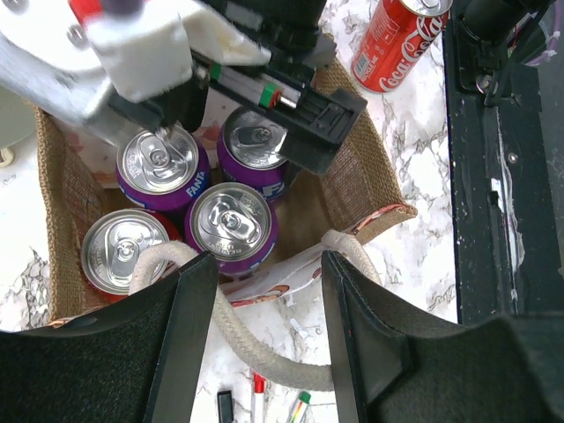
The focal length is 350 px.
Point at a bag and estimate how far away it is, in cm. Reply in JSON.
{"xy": [355, 198], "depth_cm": 25.1}
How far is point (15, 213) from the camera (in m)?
0.319
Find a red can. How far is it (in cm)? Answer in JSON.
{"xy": [404, 26], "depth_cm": 30.9}
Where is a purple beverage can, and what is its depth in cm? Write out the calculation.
Location: (230, 222)
Endpoints: (199, 197), (266, 256)
Size in the image = sqrt((266 - 199)^2 + (256 - 197)^2) = 89 px
Real size: about 6.0 cm
Depth = focal length * real size / size in the image = 350 * 6.0 / 89 = 23.6 cm
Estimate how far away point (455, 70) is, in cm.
43.2
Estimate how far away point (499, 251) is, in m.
0.380
